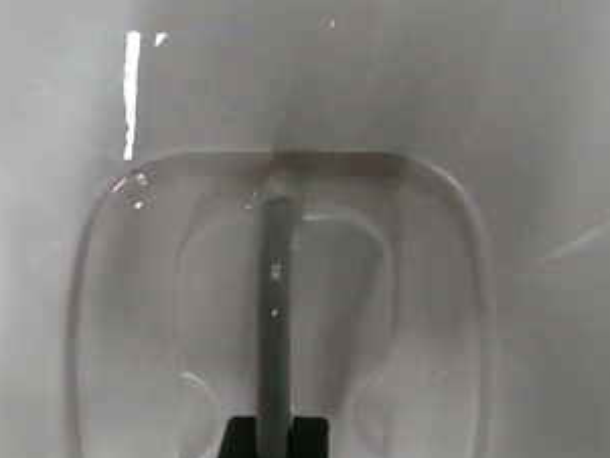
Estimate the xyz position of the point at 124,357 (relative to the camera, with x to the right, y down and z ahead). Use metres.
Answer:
(-0.045, 0.032, 0.200)

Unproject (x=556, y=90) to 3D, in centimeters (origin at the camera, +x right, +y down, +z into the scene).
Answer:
(6.3, -3.5, 19.2)

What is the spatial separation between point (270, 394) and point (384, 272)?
0.171 feet

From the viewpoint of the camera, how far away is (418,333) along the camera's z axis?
0.207 metres

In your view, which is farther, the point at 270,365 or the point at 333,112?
the point at 333,112

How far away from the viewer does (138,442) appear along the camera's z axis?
20.2cm

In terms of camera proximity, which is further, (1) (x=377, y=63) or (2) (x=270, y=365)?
(1) (x=377, y=63)

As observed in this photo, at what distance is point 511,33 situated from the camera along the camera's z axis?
0.614 ft

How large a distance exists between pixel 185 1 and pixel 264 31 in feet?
0.064

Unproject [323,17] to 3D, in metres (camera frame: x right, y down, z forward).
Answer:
(0.004, -0.050, 0.183)

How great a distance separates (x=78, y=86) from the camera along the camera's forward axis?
0.608ft

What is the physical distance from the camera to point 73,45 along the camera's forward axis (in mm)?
182

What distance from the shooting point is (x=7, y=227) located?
19.3 cm

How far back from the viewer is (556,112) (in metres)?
0.194

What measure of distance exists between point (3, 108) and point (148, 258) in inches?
1.95

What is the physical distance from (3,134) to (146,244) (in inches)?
1.69

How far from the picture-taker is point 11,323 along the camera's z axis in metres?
0.197

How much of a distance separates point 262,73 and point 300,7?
0.018m

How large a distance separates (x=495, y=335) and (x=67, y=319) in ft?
0.361

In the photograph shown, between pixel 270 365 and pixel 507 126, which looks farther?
pixel 507 126

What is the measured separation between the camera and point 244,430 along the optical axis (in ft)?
0.514
